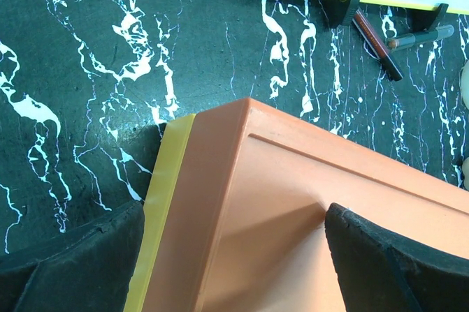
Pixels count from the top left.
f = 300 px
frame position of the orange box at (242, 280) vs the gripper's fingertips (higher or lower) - lower
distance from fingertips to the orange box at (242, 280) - 1.4 in
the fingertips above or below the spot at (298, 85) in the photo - below
